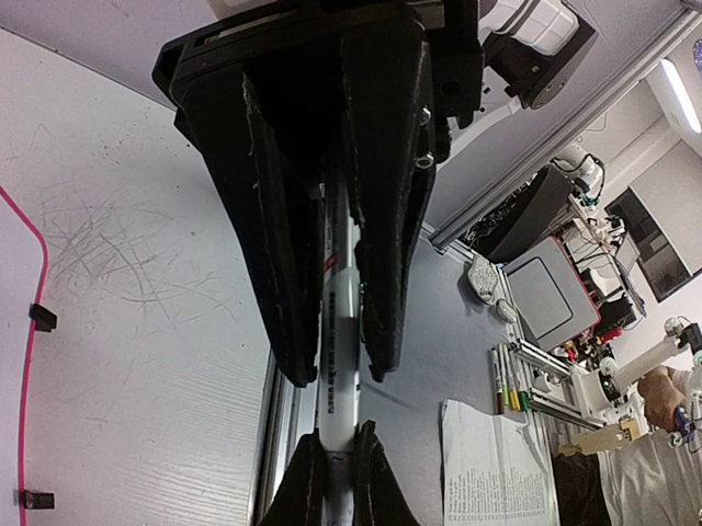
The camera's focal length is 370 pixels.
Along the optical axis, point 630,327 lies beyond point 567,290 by 225.5 cm.
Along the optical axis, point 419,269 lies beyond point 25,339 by 46.0 cm.
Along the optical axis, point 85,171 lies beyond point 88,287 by 6.6 cm.
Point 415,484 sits 40.4 cm from the camera.
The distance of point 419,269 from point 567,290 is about 104.1 cm.
